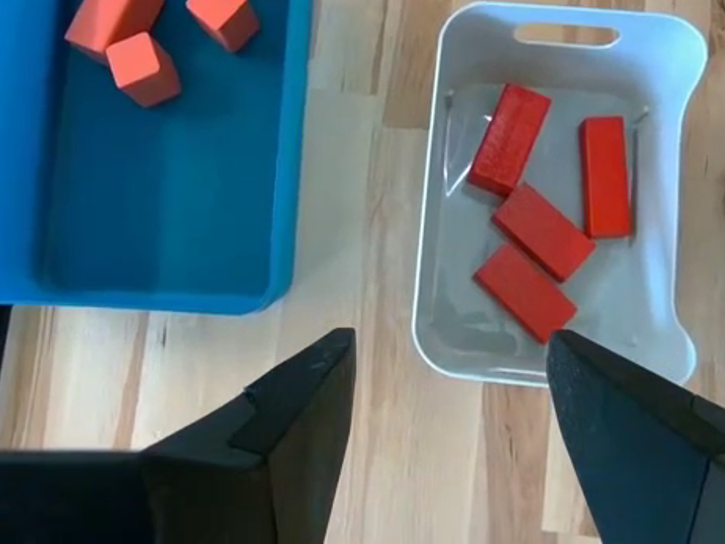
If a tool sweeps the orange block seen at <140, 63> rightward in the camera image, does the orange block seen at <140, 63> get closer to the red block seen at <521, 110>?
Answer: yes
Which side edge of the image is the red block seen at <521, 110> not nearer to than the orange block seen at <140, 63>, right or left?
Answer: left
